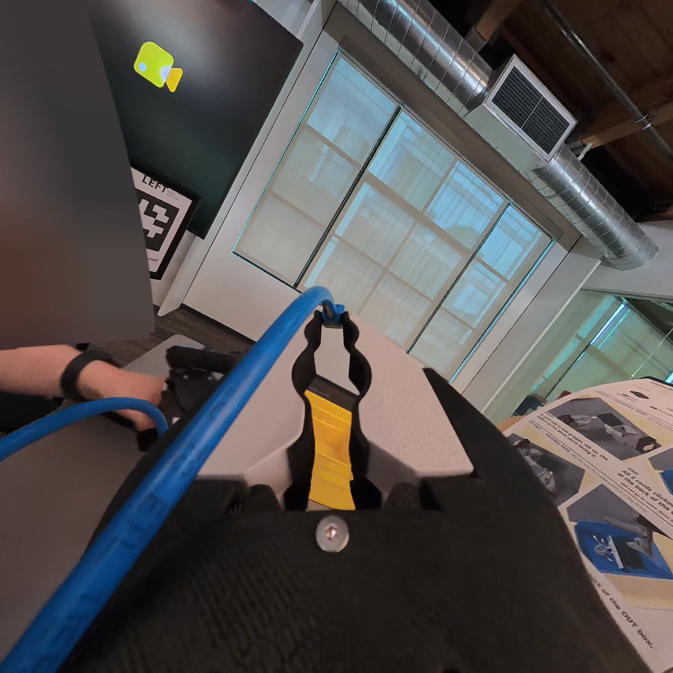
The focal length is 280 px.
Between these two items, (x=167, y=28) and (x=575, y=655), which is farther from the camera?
(x=167, y=28)

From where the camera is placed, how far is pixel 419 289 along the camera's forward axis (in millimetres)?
3237

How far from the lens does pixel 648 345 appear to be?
3.87 metres

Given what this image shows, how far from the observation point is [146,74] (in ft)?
3.89

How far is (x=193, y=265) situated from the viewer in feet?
8.37

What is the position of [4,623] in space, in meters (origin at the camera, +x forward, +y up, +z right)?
(0.223, -0.226, -0.262)

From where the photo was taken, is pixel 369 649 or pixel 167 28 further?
pixel 167 28

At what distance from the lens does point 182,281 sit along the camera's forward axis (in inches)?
99.78

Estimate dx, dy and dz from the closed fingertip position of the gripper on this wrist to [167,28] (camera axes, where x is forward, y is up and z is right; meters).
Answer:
(1.000, 1.246, -0.691)

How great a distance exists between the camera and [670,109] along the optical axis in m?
1.83

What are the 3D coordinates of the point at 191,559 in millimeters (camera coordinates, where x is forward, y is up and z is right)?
(47, -37, -24)

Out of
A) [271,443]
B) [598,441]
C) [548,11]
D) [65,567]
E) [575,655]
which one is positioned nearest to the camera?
[575,655]

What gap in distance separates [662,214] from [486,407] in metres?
2.47

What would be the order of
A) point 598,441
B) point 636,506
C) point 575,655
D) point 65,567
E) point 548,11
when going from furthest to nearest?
point 548,11 > point 598,441 > point 636,506 > point 65,567 > point 575,655

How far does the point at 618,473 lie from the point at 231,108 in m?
1.71

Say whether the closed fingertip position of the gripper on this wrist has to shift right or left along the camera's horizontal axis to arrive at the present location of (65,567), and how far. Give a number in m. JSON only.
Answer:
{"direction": "left", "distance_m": 0.256}

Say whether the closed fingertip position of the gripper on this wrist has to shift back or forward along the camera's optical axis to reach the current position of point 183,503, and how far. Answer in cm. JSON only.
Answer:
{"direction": "back", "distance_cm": 9.5}

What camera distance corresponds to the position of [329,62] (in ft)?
8.10

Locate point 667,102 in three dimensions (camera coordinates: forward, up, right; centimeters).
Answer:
(183.2, 151.8, 215.1)

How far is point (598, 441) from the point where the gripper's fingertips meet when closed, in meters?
0.48

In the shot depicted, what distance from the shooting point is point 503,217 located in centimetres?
313.9

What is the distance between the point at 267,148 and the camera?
259.1 cm

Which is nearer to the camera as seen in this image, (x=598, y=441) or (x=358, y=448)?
(x=358, y=448)

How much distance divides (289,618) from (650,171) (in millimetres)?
4162

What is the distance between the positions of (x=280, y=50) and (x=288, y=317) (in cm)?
169.9

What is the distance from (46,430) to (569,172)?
323.4cm

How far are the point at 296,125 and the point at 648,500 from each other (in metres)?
3.17
